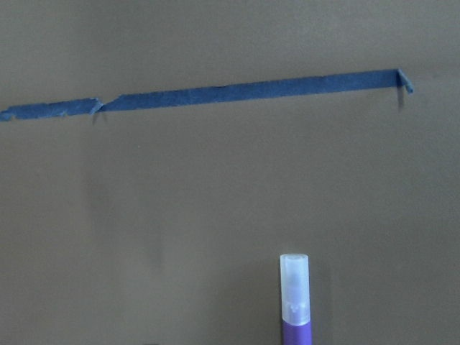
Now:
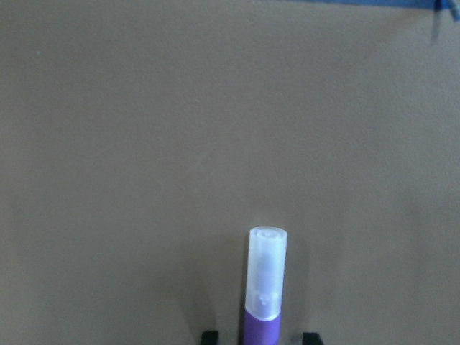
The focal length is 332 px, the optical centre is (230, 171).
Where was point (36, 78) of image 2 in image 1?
[136, 161]
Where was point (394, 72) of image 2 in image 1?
[374, 132]
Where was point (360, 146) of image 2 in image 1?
[357, 187]
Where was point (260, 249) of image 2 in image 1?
[288, 269]
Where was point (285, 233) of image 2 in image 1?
[306, 256]
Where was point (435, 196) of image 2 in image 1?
[428, 222]
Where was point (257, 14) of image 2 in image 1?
[271, 106]
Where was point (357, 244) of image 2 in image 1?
[368, 265]
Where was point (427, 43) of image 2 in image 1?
[396, 110]
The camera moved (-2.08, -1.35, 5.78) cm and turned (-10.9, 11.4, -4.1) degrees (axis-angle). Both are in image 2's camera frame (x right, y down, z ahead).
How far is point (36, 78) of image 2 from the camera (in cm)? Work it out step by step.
Match in image 1: (136, 161)
Lens distortion: small
With the camera's turn undone = (136, 161) rotated by (10.9, -11.4, 4.1) degrees = (59, 83)
Disparity in x = 59 - 36 = 23 px
Pixels from centre = 59 - 230 = -171 px
Depth = (focal length · move right - pixels from centre · move ahead) / disparity = (332 · (-2.08) - (-171) · 5.78) / 23 = (-690.56 - (-988.38)) / 23 = 297.82 / 23 = 12.9 cm
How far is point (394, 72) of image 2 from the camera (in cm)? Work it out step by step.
Match in image 1: (374, 132)
Lens distortion: small
With the camera's turn undone = (374, 132) rotated by (10.9, -11.4, 4.1) degrees = (309, 78)
Disparity in x = 309 - 394 = -85 px
Pixels from centre = 309 - 230 = 79 px
Depth = (focal length · move right - pixels from centre · move ahead) / disparity = (332 · (-2.08) - 79 · 5.78) / (-85) = (-690.56 - 456.62) / (-85) = -1147.18 / (-85) = 13.5 cm
